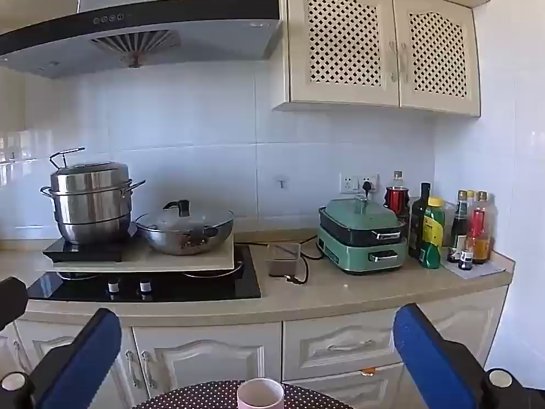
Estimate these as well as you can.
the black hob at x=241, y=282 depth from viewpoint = 1.018 meters
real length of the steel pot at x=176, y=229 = 0.291 meters
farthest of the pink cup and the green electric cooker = the green electric cooker
